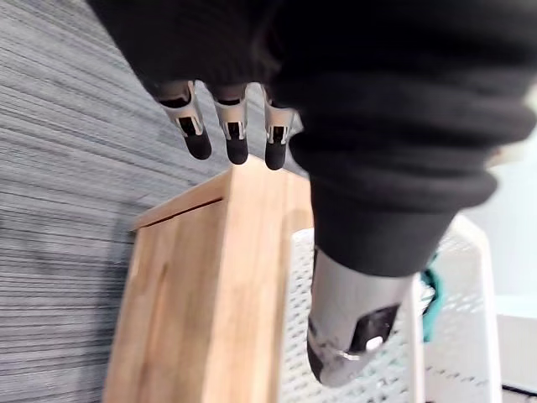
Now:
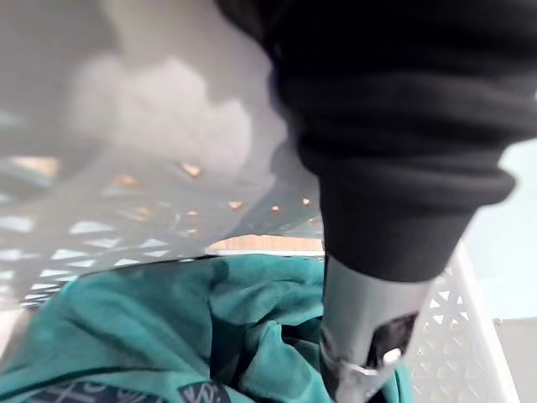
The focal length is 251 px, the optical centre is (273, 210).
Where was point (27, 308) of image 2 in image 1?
hidden
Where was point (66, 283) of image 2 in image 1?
hidden
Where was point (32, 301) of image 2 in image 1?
hidden
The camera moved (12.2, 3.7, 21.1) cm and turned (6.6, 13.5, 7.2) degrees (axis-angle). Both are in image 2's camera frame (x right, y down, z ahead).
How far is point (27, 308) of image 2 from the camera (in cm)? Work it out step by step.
Same point in image 1: hidden, so can't triangulate
Depth ≈ 13.8 cm
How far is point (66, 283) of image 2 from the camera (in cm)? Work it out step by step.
Same point in image 1: hidden, so can't triangulate
Depth ≈ 12.3 cm
